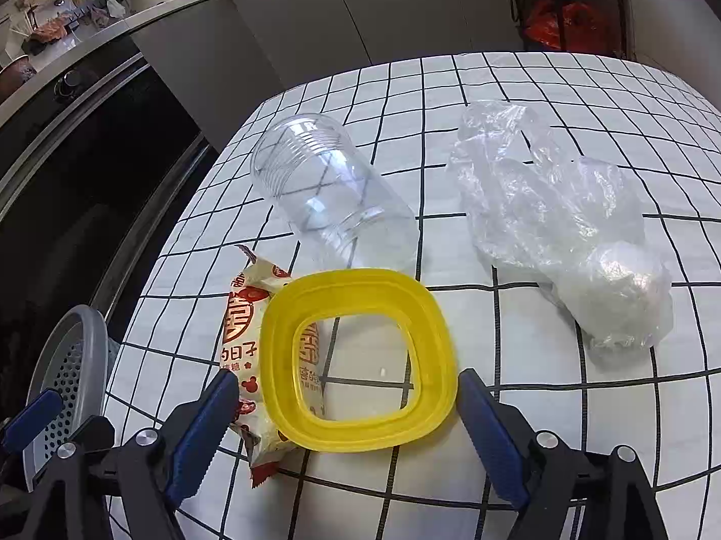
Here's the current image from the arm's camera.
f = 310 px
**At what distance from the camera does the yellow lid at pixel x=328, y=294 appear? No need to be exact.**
5 inches.

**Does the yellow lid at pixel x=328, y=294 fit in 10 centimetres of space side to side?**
Yes.

